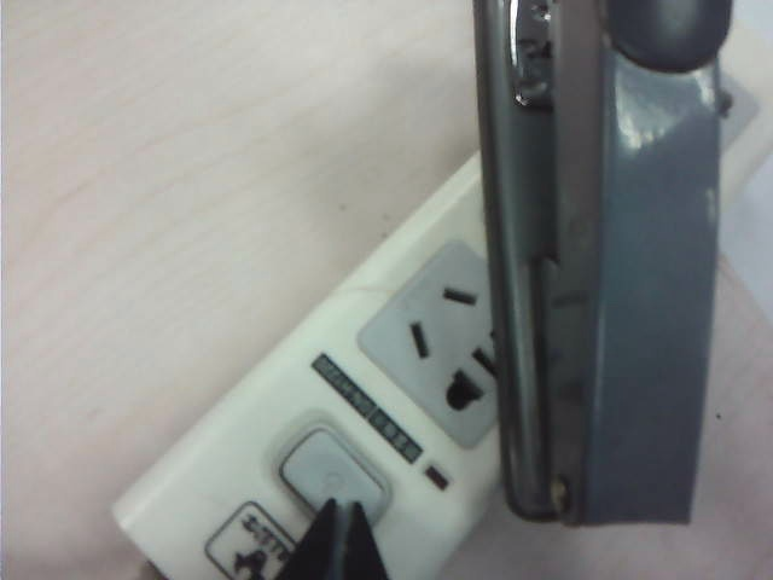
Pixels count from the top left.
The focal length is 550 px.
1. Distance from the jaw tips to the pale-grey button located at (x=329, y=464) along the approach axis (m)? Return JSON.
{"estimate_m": 0.014}
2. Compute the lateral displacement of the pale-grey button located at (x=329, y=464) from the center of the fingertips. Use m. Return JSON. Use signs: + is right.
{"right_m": -0.004}
